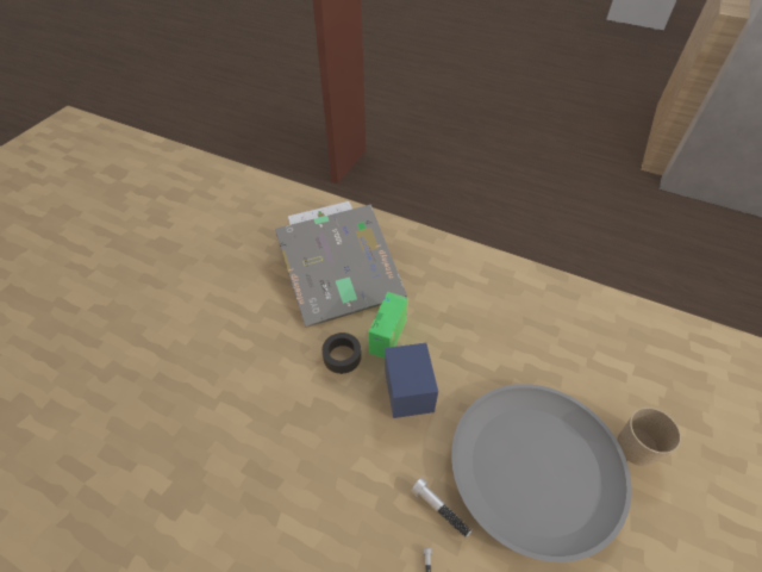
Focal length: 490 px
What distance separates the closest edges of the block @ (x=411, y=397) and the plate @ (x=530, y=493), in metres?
0.031 m.
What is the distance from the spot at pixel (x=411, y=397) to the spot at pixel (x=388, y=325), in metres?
0.093 m.
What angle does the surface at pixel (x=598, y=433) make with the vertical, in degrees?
50°.
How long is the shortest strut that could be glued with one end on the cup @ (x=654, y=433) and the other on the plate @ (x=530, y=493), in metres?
0.006 m.
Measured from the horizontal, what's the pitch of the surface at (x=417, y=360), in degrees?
0°.
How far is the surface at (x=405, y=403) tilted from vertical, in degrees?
0°.
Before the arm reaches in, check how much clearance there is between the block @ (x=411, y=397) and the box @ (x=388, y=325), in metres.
0.013 m.
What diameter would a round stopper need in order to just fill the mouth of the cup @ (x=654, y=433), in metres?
0.047 m.
